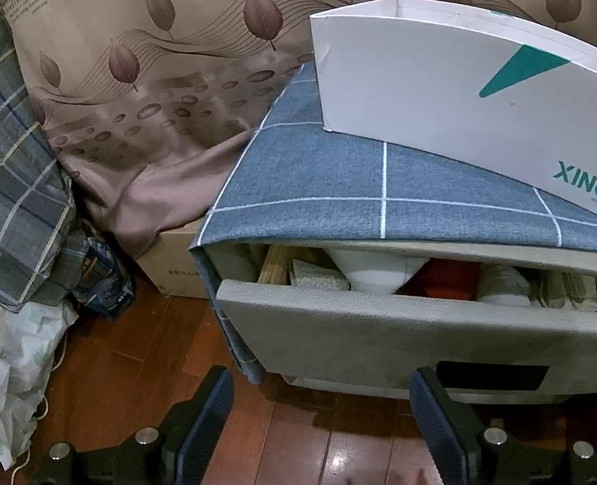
Give me the direct distance from the blue checked cloth at <326, 198> to the white XINCCI shoe box at <479, 114>. Measure in cm. 13.5 cm
Give me the direct distance from the surface at <302, 369> to the surface at <228, 110>. Measure in cm. 47.0 cm
Give me the direct distance from the surface at <370, 73> to the surface at <351, 459>. Measure in cm. 57.4 cm
